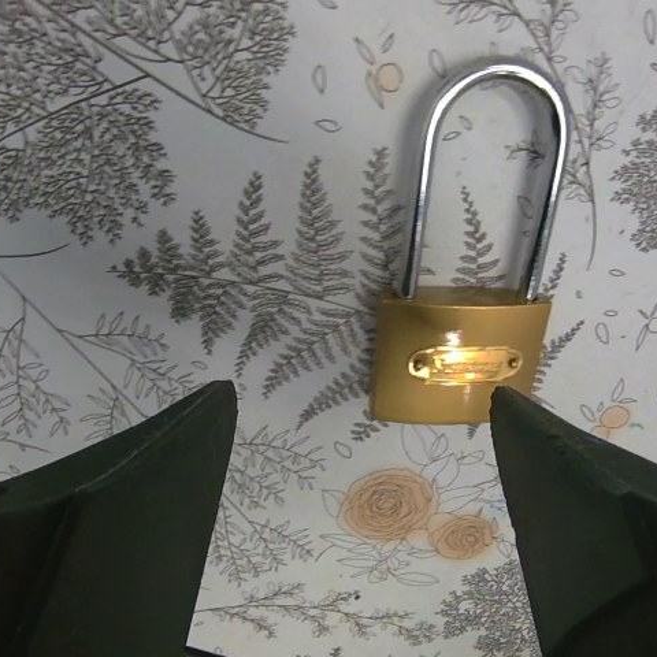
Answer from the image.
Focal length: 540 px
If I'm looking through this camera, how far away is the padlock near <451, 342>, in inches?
about 6.7in
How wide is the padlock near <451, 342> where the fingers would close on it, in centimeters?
about 4.6cm
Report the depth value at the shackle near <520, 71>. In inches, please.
about 5.9in
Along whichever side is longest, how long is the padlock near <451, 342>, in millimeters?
about 112mm
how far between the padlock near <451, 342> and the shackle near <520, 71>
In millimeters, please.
about 81mm
